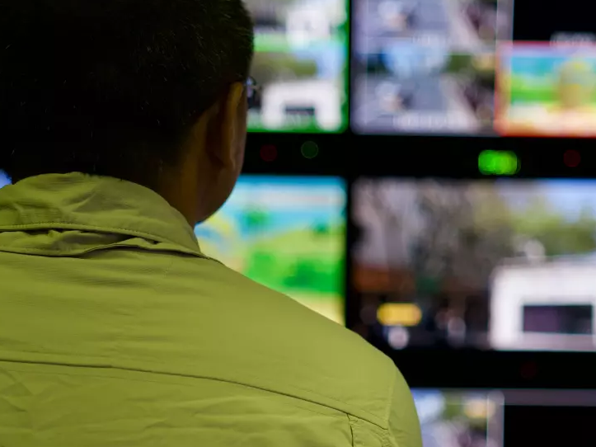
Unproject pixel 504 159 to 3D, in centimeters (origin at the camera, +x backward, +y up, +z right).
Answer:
(-186, 14, 46)

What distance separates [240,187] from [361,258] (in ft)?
1.04

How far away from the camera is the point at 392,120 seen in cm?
186

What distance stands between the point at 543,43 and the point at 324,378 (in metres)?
1.36

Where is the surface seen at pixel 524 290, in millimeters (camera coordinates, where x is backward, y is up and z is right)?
(-1896, -153, 518)

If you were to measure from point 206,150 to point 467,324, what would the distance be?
1.24 meters

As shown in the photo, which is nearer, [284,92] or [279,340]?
[279,340]

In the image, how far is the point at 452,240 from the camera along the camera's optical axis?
6.26 ft

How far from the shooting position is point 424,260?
1.91 m

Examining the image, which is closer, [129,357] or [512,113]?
[129,357]

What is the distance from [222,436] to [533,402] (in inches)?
55.3

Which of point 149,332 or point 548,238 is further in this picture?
point 548,238

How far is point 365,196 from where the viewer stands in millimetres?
1887

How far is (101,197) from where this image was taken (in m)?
0.72

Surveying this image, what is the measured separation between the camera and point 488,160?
1.86m

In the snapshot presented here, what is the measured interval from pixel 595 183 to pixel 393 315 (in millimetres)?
541

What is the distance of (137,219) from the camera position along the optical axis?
0.73m

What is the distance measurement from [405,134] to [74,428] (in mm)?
1340

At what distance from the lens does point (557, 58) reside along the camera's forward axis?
1.84 metres

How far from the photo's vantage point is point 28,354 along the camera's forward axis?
0.65 meters

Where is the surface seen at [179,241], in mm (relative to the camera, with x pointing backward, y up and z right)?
(-746, -16, -104)
